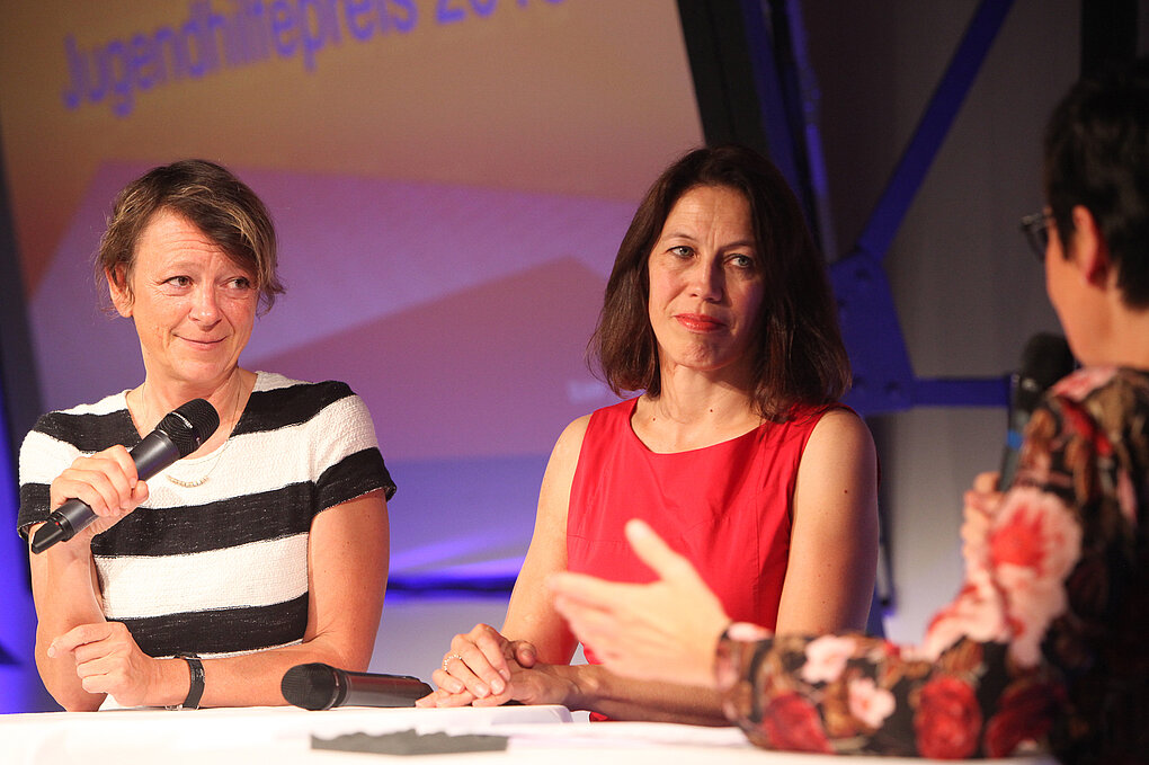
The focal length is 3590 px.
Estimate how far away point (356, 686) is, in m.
3.256
